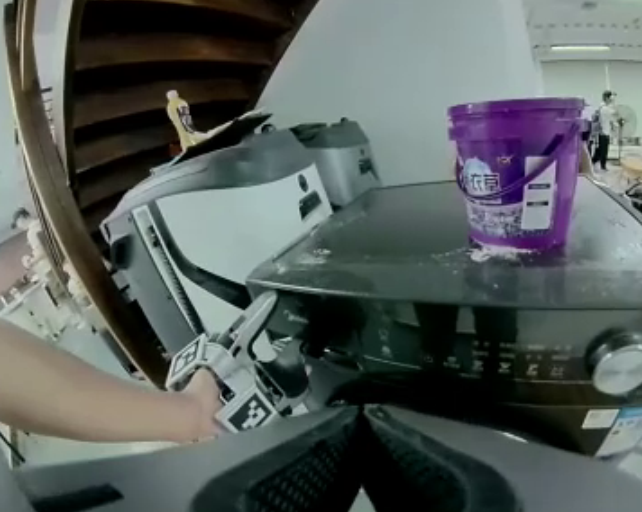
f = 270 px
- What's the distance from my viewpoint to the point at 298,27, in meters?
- about 1.420 meters
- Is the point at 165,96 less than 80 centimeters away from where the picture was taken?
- no
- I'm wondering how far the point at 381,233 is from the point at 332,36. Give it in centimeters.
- about 152.6 centimeters
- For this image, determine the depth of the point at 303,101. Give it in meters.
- about 1.610 meters
